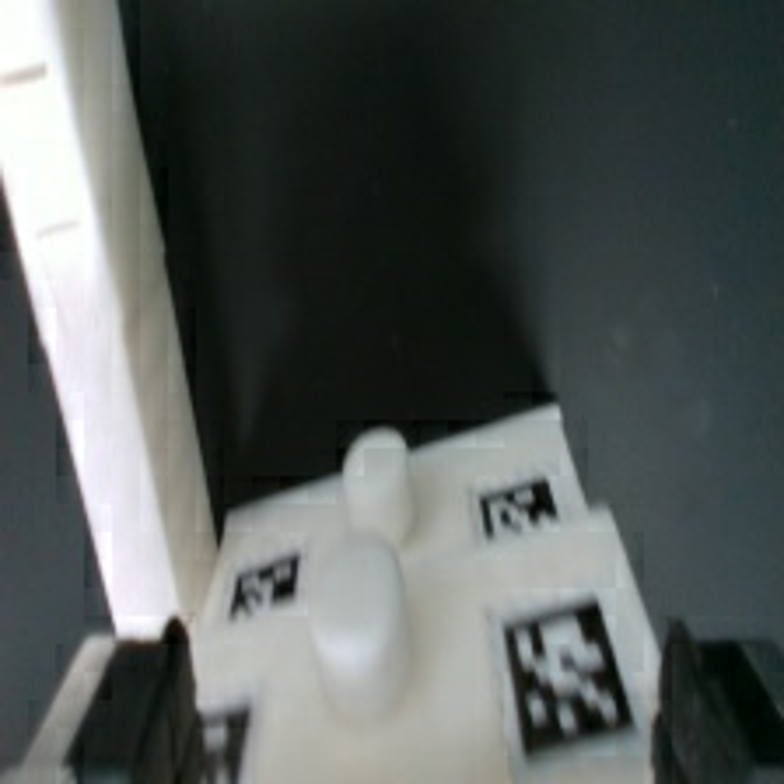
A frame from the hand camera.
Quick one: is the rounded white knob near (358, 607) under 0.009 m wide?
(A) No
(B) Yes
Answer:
(A)
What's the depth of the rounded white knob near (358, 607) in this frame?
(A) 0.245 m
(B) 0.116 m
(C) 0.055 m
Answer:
(B)
